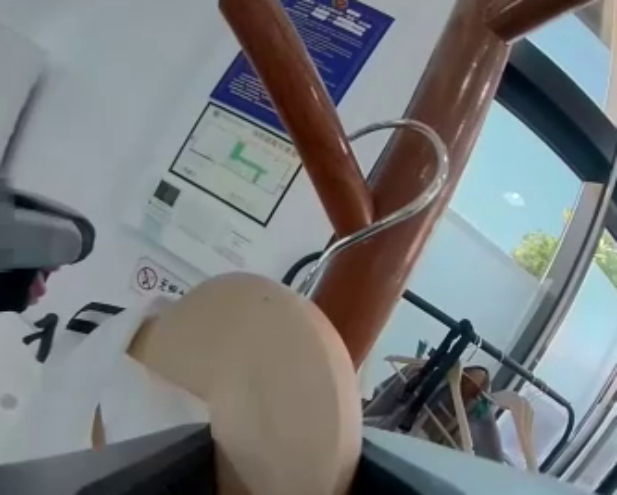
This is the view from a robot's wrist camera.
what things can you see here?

there's a pale wooden hanger with a metal hook up close, a shiny brown wooden stand, posters on the wall, and a black rail with clothes and more hangers.

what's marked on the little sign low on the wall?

a red no smoking symbol

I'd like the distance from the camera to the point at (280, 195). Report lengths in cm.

66.1

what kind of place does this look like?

it looks like a bright indoor room with a white wall and big windows.

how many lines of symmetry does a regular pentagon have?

a regular pentagon has five lines of symmetry.

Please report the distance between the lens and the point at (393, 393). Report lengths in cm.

78.6

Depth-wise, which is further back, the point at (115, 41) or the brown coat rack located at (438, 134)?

point at (115, 41)

